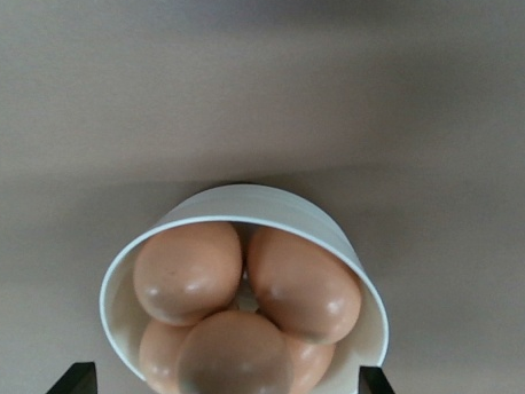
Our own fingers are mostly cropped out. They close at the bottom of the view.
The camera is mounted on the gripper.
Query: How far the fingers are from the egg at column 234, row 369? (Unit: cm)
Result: around 1.1 centimetres
